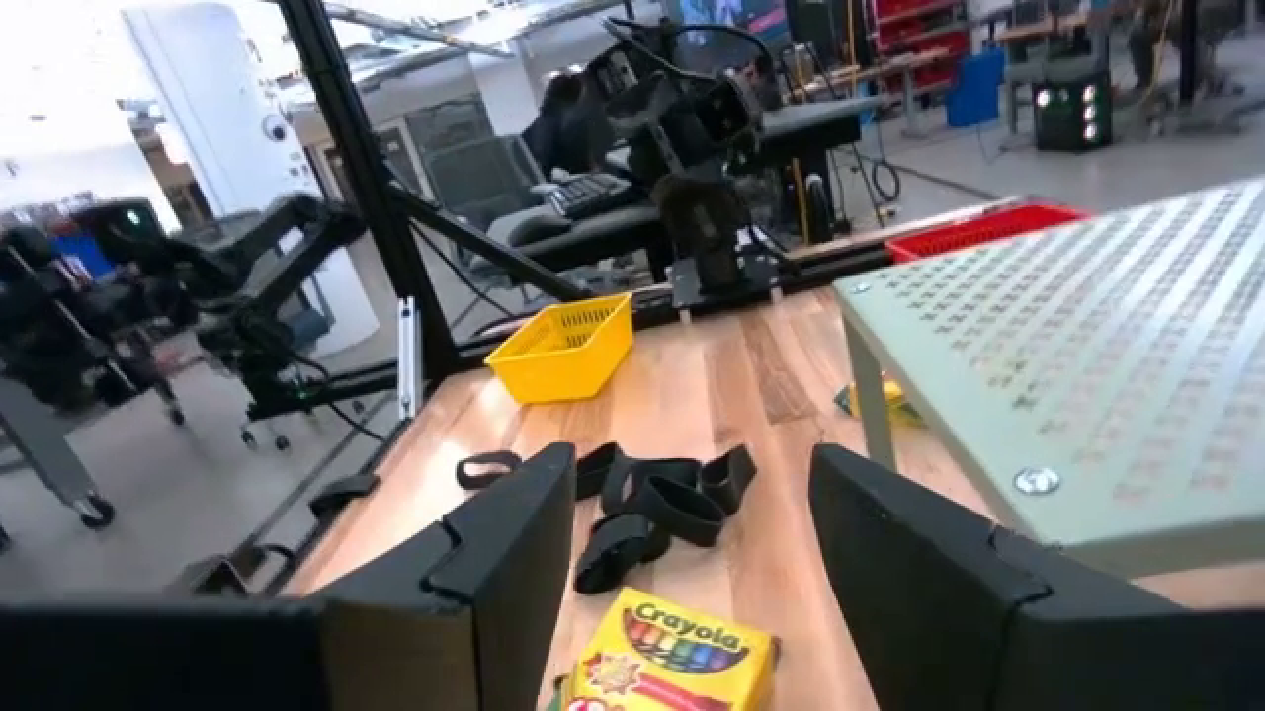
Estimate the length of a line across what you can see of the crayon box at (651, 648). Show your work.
Actual size ~ 8.0 cm
Edge pixels: (586, 648), (773, 648)
Size in the image = 773 - 586 = 187 px
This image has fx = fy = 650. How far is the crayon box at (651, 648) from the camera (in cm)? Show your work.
Depth = focal length * actual size / size in the image = 650 * 8.0 / 187 = 27.8 cm
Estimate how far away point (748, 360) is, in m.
0.612
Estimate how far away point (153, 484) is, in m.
3.203
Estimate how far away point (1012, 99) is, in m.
4.822
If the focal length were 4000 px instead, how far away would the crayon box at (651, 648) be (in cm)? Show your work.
Depth = focal length * actual size / size in the image = 4000 * 8.0 / 187 = 171.1 cm
